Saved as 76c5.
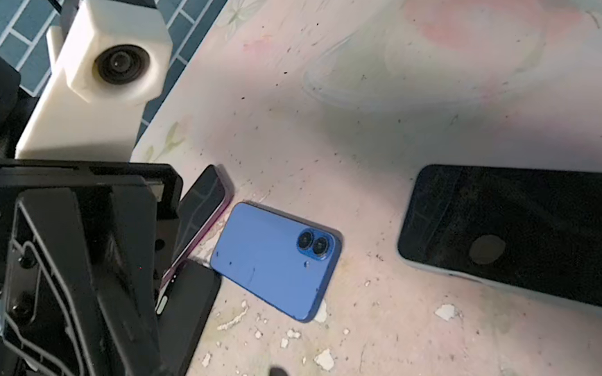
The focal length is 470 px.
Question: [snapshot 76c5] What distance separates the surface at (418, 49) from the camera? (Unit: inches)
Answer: 17.3 inches

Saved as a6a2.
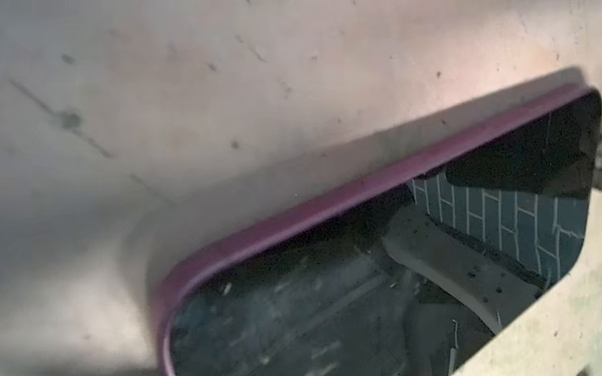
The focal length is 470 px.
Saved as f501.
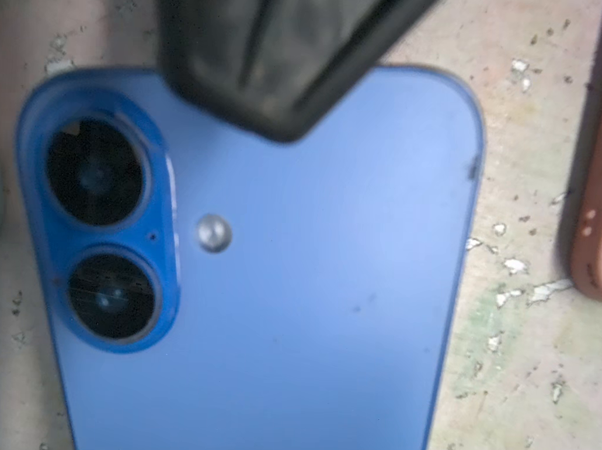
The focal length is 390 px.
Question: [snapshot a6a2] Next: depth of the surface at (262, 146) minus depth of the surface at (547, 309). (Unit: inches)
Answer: -3.5 inches

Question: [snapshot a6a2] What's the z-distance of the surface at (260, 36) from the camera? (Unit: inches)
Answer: 3.5 inches

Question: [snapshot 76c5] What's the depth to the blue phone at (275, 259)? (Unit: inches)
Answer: 17.0 inches

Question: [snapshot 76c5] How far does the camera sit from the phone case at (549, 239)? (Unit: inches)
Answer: 11.9 inches

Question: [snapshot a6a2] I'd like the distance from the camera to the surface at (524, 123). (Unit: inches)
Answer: 5.0 inches

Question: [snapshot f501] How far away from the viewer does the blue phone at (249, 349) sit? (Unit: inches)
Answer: 2.4 inches

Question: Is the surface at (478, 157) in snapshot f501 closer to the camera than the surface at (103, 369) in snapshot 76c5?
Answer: Yes

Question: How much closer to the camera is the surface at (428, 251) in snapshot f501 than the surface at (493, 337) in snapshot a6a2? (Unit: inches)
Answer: 3.6 inches

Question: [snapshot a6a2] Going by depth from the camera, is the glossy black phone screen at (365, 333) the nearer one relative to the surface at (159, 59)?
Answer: No

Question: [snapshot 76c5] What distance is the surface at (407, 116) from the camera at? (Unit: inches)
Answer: 16.4 inches

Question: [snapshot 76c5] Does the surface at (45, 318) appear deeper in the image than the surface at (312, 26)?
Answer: No

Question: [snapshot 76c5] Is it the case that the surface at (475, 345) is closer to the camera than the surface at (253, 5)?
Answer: Yes

